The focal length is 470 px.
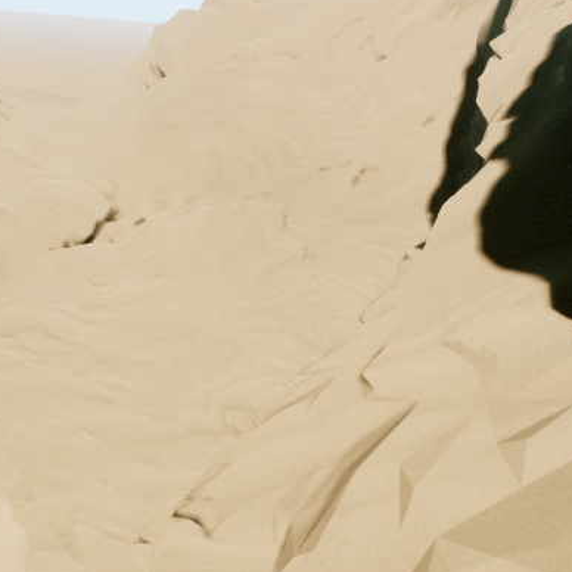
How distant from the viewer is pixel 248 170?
94.4 ft

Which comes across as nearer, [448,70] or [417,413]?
[417,413]

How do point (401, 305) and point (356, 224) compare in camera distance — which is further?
point (356, 224)

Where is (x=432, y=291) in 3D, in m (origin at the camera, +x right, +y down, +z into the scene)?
(2.08, 0.10, 7.11)

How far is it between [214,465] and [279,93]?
27200 millimetres

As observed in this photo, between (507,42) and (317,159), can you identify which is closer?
(507,42)

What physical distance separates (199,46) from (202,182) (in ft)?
36.3

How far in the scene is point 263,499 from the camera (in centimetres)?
663

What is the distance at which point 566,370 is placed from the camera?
17.0 feet

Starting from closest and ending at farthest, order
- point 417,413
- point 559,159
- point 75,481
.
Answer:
point 417,413, point 559,159, point 75,481

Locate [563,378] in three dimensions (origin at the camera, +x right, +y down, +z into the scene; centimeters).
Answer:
(285, 98, 518)

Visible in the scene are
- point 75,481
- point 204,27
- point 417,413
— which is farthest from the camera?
point 204,27

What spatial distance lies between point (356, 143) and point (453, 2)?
8.58m

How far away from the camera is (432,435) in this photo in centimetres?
534

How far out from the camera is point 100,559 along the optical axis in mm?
17316

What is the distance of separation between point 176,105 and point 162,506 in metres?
23.5

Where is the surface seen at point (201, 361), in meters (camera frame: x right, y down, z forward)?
(-3.76, 3.35, 20.11)

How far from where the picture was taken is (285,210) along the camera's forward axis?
98.1 ft

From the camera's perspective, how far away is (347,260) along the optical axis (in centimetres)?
2349

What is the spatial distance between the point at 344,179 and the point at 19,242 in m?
19.3

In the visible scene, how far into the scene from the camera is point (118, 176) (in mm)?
31467

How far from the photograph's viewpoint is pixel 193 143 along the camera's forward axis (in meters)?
28.2

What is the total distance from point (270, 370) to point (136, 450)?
7.57 m
